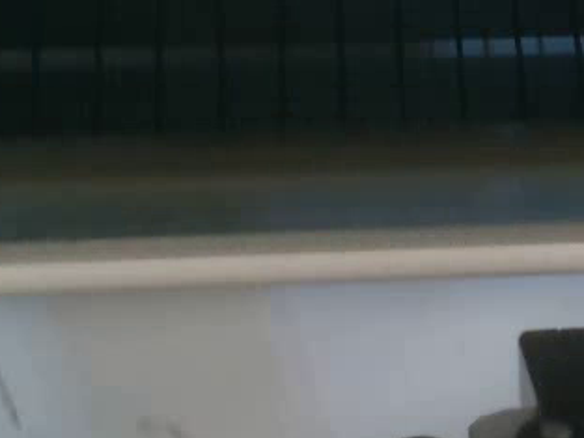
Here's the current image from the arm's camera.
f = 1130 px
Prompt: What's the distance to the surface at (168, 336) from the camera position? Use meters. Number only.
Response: 0.449

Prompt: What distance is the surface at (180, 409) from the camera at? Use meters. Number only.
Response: 0.438

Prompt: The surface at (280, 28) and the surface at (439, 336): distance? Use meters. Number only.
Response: 0.143

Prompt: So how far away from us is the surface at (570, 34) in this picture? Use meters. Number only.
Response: 0.462

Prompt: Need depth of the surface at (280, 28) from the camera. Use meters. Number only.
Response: 0.469

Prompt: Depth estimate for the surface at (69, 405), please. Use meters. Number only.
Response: 0.441

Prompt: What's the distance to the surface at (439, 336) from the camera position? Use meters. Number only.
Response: 0.447

